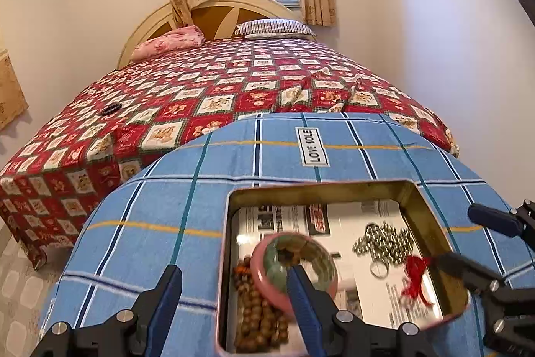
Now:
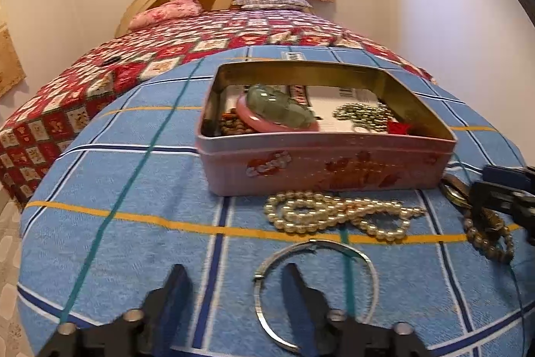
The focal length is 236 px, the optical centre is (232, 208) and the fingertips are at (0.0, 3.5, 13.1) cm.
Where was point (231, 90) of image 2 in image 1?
[243, 214]
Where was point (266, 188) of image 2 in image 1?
out of view
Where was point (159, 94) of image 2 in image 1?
[163, 202]
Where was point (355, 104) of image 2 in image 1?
[376, 226]
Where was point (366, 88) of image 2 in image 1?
[389, 198]
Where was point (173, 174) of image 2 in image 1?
[190, 338]
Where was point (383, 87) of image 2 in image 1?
[406, 199]
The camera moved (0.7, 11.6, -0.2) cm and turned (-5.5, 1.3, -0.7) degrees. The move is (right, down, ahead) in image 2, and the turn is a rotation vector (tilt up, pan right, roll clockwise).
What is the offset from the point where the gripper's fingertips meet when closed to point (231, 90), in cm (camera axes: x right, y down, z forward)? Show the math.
Match in image 1: (243, 214)
Lens distortion: too large to triangulate
Depth ≈ 24.4 cm
Right of the camera ≈ -0.1 cm
Down from the camera ≈ -13.4 cm
Offset = (right, down, depth) - fingertips = (-0.1, -13.4, 24.4) - (0.0, 3.5, 13.1) = (-0.1, -16.9, 11.3) cm
Would the fingertips close on that exact spot? no
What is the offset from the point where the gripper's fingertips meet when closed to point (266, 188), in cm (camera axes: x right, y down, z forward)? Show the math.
Match in image 1: out of view, so can't triangulate
Depth ≈ 15.6 cm
Right of the camera = (x - centre x) · depth / focal length = (266 - 232) · 15.6 / 236 = 2.2 cm
Down from the camera = (y - centre y) · depth / focal length = (188 - 208) · 15.6 / 236 = -1.3 cm
Offset = (right, down, depth) - fingertips = (2.2, -1.3, 15.6) - (0.0, 3.5, 13.1) = (2.2, -4.8, 2.5) cm
Would the fingertips close on that exact spot? no
